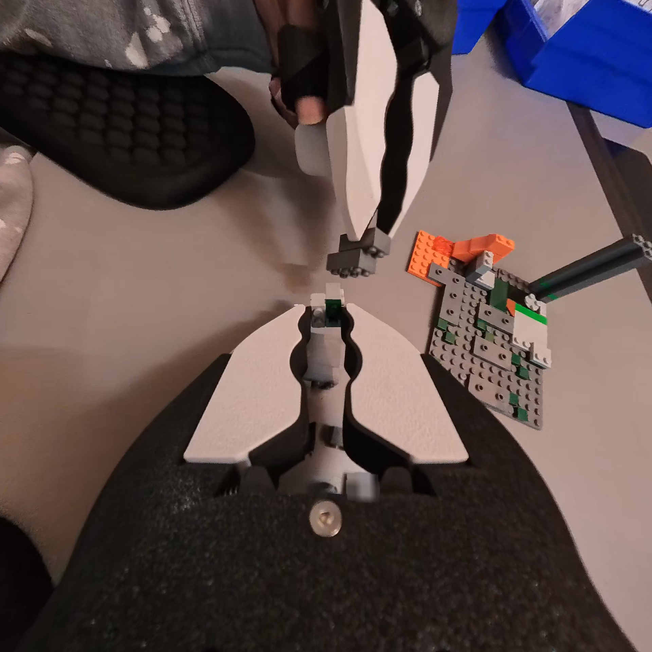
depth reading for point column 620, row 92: 41.6 cm.
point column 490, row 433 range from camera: 6.9 cm.
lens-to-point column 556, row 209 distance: 31.2 cm.
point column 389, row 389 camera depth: 8.1 cm.
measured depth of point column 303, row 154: 15.6 cm.
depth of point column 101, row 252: 17.1 cm.
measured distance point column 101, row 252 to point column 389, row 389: 19.4 cm.
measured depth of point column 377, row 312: 20.4 cm.
